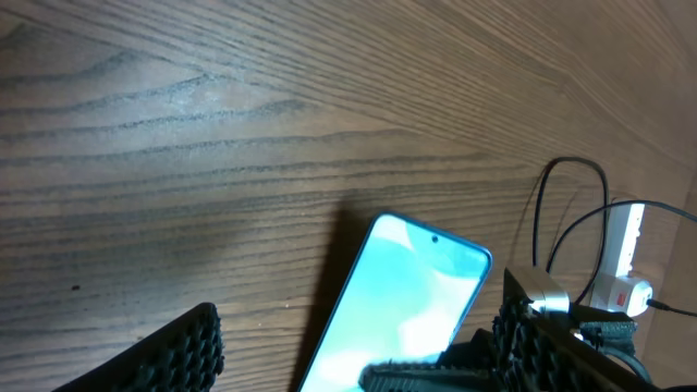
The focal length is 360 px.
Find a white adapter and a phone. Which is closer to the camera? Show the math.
White adapter: pixel (623, 292), depth ≈ 48.9 cm
Phone: pixel (419, 271), depth ≈ 20.9 cm
Compare the depths: 20.9 < 48.9
Closer to the camera: phone
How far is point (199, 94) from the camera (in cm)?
16.9
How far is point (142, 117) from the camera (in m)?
0.157
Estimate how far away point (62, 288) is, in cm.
15.2
